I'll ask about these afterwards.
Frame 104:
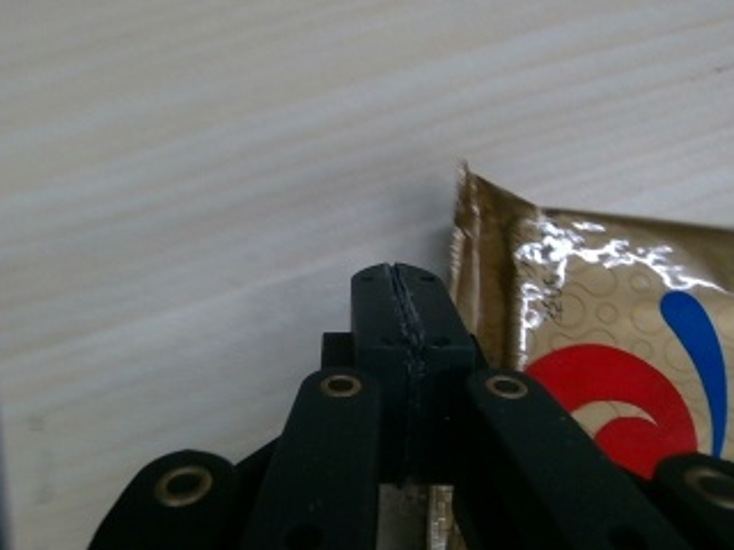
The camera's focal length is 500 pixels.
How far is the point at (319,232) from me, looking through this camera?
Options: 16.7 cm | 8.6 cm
16.7 cm

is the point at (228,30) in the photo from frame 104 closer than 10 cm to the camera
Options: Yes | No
No

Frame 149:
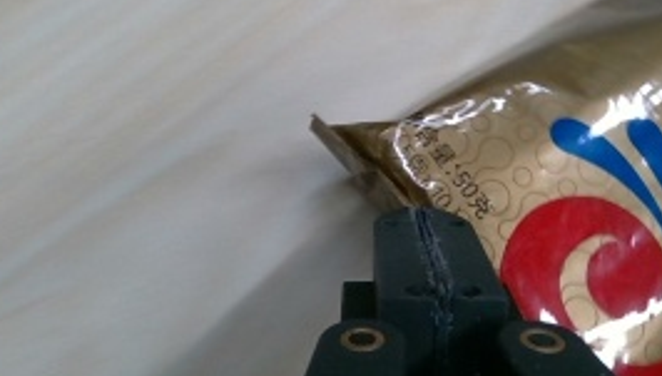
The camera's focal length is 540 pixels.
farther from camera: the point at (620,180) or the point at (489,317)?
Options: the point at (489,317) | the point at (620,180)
the point at (620,180)

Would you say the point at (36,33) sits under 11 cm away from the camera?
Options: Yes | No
No

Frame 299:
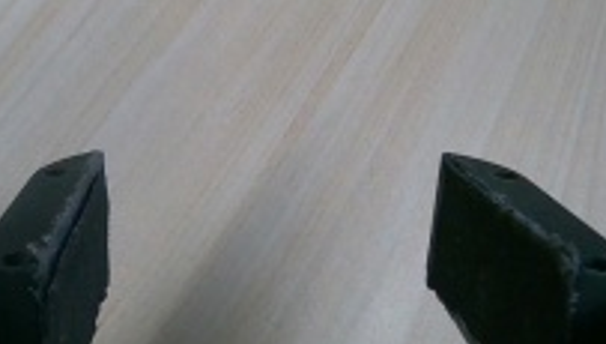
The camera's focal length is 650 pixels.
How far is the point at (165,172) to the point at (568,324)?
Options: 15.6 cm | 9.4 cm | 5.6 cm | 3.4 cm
9.4 cm

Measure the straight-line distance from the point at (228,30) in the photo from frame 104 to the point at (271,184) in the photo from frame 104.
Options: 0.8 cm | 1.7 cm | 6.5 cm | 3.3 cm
6.5 cm

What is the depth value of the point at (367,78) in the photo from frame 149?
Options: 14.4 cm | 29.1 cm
14.4 cm

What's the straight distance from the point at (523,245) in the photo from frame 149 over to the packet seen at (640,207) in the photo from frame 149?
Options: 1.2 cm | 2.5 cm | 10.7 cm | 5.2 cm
2.5 cm

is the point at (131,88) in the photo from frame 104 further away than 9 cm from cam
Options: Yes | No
Yes

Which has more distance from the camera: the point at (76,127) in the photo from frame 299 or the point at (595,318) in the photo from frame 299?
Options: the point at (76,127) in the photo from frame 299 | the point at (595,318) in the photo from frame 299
the point at (76,127) in the photo from frame 299

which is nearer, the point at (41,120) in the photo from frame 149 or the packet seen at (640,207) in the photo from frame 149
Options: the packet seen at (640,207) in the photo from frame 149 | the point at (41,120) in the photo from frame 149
the packet seen at (640,207) in the photo from frame 149

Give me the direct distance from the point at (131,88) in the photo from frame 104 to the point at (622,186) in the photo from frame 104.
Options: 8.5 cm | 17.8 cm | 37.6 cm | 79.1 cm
17.8 cm

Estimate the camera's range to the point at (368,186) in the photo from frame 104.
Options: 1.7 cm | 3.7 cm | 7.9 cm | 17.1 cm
17.1 cm

